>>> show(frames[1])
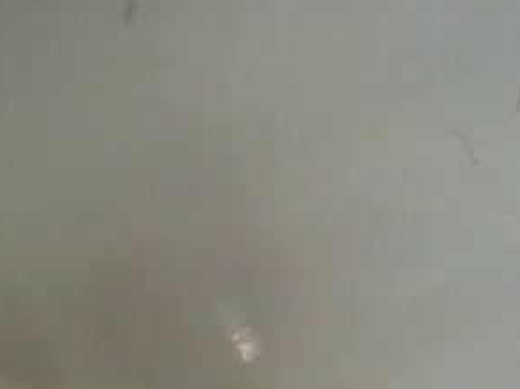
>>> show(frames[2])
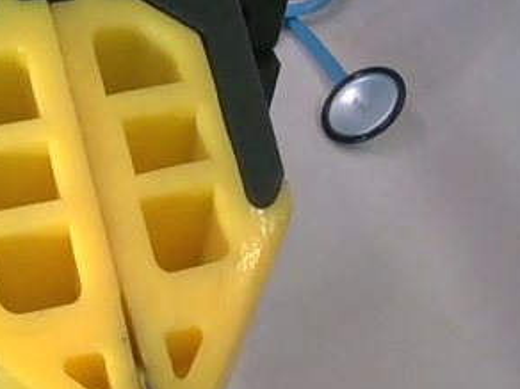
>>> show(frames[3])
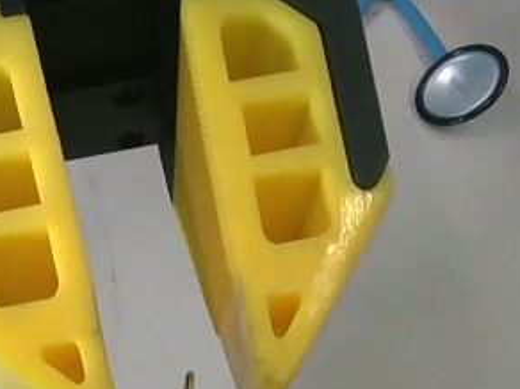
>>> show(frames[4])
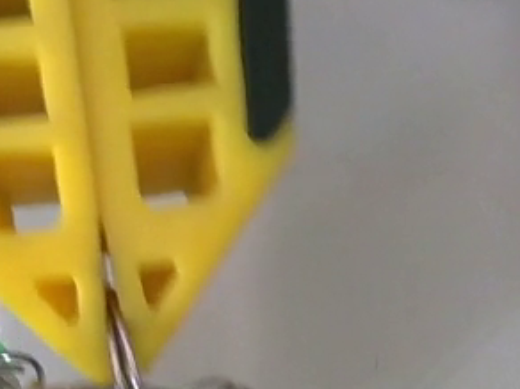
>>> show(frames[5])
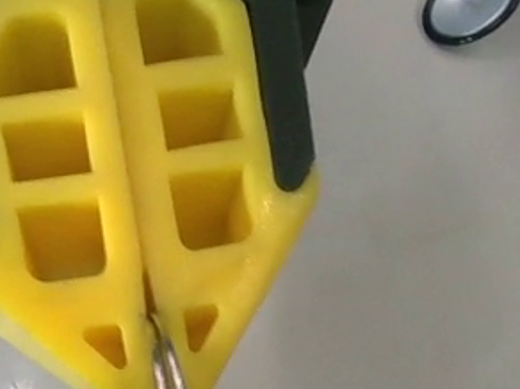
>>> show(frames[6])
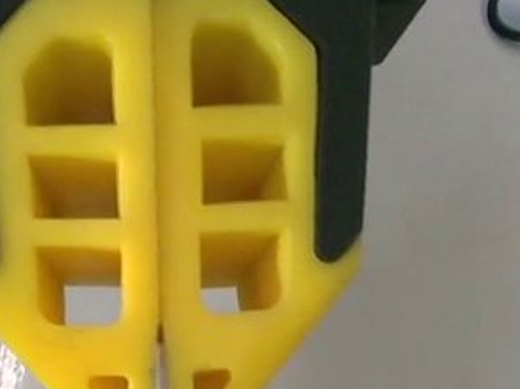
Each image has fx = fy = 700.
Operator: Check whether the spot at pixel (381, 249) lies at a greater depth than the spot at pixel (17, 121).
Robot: yes
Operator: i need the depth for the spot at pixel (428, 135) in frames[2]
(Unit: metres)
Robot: 0.390 m
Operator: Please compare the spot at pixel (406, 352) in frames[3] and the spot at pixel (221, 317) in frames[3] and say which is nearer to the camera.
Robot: the spot at pixel (221, 317) in frames[3]
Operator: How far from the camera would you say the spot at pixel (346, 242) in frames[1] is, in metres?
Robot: 0.101 m
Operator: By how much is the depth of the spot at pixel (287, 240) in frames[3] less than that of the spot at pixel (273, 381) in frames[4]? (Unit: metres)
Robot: 0.135 m
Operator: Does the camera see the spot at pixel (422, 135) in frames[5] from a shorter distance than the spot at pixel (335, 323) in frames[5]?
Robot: no
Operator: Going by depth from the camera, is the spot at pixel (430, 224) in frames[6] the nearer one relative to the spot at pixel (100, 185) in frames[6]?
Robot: no
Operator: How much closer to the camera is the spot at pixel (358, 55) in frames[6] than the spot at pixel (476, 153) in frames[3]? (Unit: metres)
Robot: 0.272 m
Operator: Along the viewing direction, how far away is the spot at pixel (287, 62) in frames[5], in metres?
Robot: 0.096 m
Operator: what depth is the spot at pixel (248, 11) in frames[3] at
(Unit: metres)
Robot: 0.109 m
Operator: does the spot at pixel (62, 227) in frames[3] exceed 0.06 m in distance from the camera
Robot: yes
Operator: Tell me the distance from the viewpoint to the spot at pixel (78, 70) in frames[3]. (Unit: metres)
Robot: 0.138 m
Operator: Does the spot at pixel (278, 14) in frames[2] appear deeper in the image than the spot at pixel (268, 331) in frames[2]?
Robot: no
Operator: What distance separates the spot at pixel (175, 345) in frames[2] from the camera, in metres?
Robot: 0.086 m
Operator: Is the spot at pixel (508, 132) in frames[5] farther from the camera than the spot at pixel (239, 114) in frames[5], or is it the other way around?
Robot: the spot at pixel (508, 132) in frames[5]
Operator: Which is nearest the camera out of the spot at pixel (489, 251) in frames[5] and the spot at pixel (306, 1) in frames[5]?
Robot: the spot at pixel (306, 1) in frames[5]
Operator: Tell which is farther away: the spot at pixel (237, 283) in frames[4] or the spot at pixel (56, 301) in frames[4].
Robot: the spot at pixel (237, 283) in frames[4]
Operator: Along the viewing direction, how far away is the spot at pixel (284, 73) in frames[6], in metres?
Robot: 0.087 m
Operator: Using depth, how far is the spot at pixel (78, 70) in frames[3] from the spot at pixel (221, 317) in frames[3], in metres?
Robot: 0.058 m
